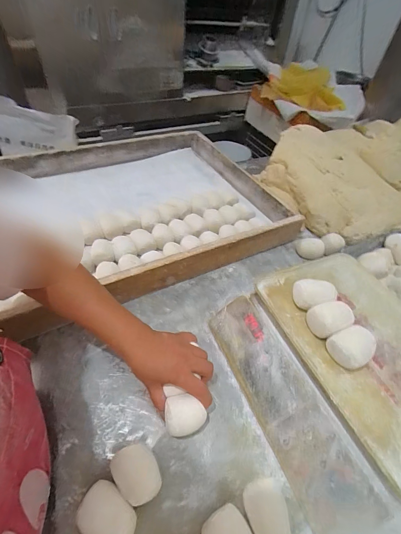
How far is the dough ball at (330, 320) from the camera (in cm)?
41.0
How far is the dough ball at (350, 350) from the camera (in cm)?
37.9
